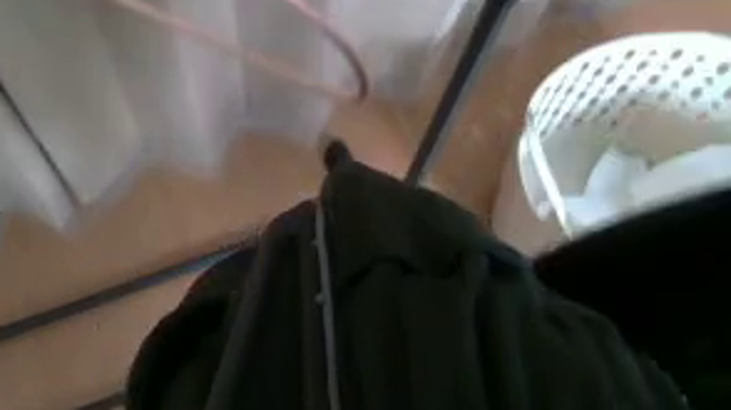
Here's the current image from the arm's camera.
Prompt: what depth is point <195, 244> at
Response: 4.4 ft

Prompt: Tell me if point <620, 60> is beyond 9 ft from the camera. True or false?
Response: false

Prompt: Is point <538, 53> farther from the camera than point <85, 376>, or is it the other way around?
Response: point <538, 53>

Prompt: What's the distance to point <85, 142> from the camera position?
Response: 3.6 ft

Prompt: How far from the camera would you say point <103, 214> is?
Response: 4.4 ft

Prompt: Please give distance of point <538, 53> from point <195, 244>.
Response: 2.4 ft

